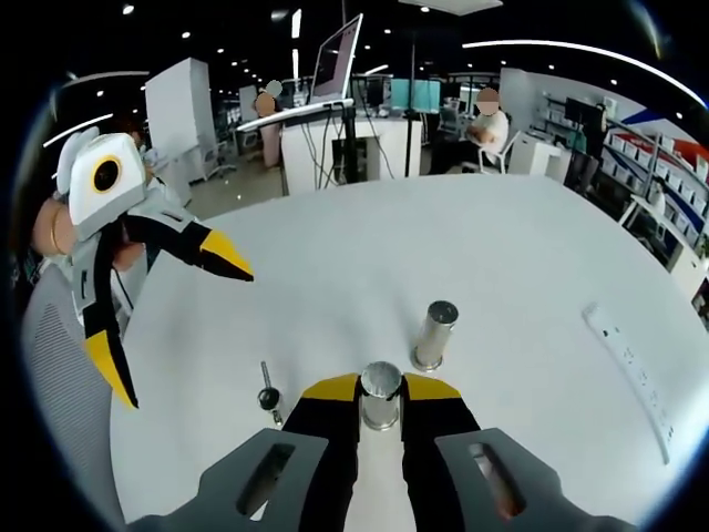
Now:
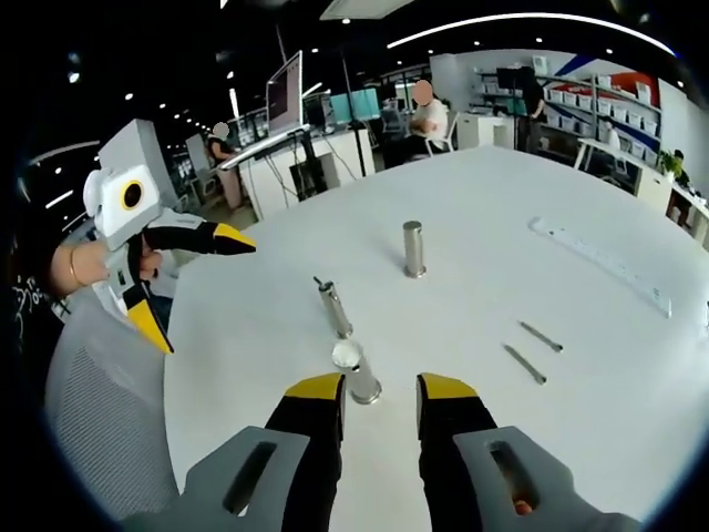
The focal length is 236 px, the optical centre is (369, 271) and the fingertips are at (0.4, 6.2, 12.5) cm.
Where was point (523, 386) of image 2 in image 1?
out of view
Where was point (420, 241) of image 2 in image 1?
[446, 335]
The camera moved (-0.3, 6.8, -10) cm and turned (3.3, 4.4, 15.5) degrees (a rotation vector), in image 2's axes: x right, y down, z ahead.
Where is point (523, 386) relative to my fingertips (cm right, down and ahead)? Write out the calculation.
In image 1: out of view, so can't triangulate
Depth by eye ≈ 14.5 cm
Right of the camera ≈ 12.6 cm
Down from the camera ≈ 9.4 cm
From the fingertips = (right, down, depth) - fingertips = (12.6, 9.4, 14.5) - (0.4, 6.2, 12.5) = (12.2, 3.2, 2.0) cm
If I closed now, would that point be between the fingertips? no
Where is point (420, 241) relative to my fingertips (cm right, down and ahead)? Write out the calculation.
In image 1: (446, 335)
Lens distortion: small
With the camera's turn undone = (446, 335) rotated by (-3.3, -4.4, -15.5) degrees = (443, 327)
Shift in y = 327 - 241 = 86 px
Pixels from centre = 327 - 271 = 56 px
Depth = (focal length · move down - pixels from centre · move ahead) / shift = (236 · 6.8 - 56 · (-10)) / 86 = (1604.8 - (-560)) / 86 = 2164.8 / 86 = 25.2 cm
Right of the camera = (x - centre x) · depth / focal length = (420 - 369) · 25.2 / 236 = 5.4 cm
Down from the camera = (y - centre y) · depth / focal length = (241 - 271) · 25.2 / 236 = -3.2 cm
From the fingertips = (right, down, depth) - fingertips = (5.4, -3.2, 25.2) - (0.4, 6.2, 12.5) = (5.0, -9.4, 12.7) cm
If I closed now, would that point be between the fingertips? no
